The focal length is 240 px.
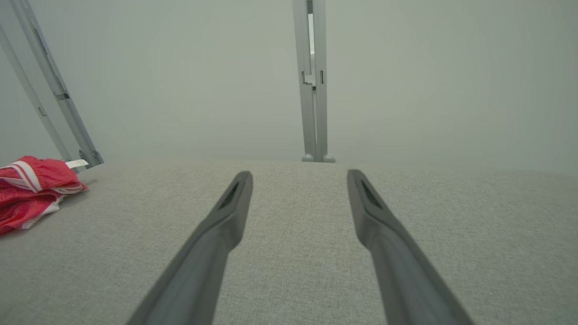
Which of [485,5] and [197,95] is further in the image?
[197,95]

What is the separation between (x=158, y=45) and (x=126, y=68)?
0.174 metres

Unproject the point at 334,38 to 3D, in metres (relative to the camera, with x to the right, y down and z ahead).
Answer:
(0.119, -0.321, 0.603)

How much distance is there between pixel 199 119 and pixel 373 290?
2.537ft

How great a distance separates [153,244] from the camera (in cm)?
29.8

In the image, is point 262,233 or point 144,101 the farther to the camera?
point 144,101

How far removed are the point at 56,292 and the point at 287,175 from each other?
12.98 inches

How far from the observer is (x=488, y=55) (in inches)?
20.94

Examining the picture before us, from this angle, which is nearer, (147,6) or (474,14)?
(474,14)

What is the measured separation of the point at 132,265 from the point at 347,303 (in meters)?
0.242

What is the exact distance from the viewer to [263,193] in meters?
0.376

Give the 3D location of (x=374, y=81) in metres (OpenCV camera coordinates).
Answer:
(0.229, -0.217, 0.626)

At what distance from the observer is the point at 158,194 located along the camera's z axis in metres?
0.402

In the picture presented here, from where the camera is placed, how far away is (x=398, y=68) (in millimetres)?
596

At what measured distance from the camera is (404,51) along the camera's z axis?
575 millimetres

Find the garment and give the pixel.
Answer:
(21, 193)

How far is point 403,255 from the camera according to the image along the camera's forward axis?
0.226ft

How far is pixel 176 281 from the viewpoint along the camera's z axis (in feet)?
0.202
